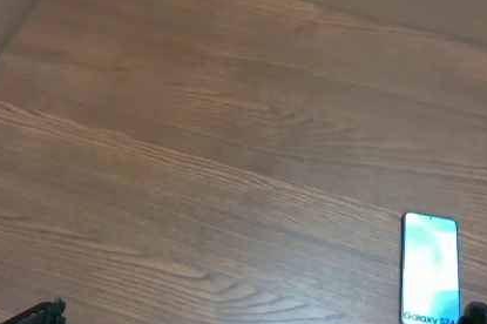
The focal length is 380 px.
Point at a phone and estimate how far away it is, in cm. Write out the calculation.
Location: (431, 292)
Edge pixels: (401, 272), (459, 273)
Apparent size = √((459 − 401)² + (273 − 272)²) = 58 px
Physical size ≈ 7.8 cm
Distance = focal length × physical size ÷ apparent size = 380 × 7.8 ÷ 58 = 51.1 cm
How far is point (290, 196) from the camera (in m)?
0.555
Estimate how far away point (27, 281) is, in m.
0.495
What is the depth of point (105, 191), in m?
0.548
